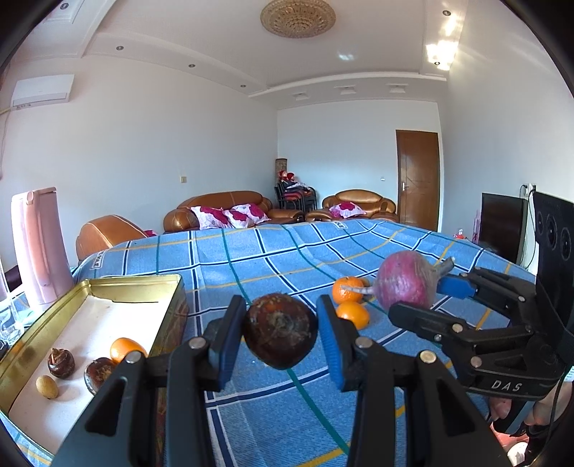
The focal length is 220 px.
The camera is separated from the dark brown round fruit at (280, 330) by 10 cm.
From the viewpoint of this photo, the spot at pixel (192, 140) is 273 cm away.
In the real scene, the gold tin tray at (107, 283) and the dark brown round fruit at (280, 330) are separated by 32 cm, point to point.
Along the camera's viewing axis, the spot at pixel (271, 154) is 442 cm out.
Of the gold tin tray at (107, 283) and the spot at pixel (376, 145), the shallower in depth is the gold tin tray at (107, 283).
Measured point to point, the spot at pixel (376, 145) and the spot at pixel (441, 97) are 180 cm apart.
From where the picture was taken, the spot at pixel (246, 181) is about 384 cm away.
